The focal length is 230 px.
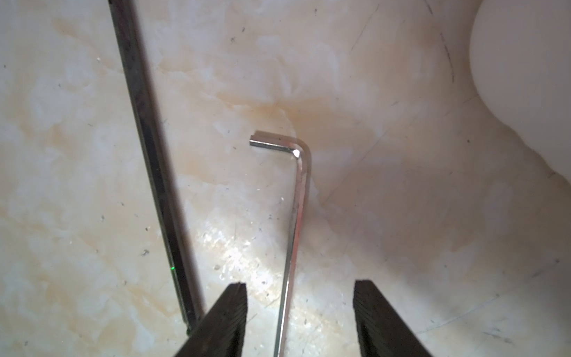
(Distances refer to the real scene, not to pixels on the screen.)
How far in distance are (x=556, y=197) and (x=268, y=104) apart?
15.1 centimetres

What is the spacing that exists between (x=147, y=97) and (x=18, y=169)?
0.090 m

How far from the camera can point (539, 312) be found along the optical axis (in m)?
0.116

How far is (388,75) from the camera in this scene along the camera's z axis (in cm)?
11.4

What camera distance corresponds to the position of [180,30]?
12.5 centimetres

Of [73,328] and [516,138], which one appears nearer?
[516,138]

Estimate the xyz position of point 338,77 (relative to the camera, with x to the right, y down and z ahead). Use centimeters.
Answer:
(2.7, -4.8, 11.7)

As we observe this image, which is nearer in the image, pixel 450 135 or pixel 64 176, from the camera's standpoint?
pixel 450 135

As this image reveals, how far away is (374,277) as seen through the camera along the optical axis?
0.125 meters

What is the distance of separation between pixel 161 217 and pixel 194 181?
26 millimetres

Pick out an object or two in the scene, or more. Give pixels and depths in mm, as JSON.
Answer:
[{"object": "thin silver L-shaped hex key", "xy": [300, 193], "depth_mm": 125}]

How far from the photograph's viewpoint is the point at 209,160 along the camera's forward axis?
0.130 m

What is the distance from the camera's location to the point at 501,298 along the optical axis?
11.8cm

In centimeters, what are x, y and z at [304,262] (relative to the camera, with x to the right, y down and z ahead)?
(1.1, 4.2, 12.9)

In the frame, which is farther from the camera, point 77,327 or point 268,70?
point 77,327

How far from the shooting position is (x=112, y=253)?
14.3 centimetres

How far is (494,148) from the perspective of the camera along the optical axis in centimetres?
11.2
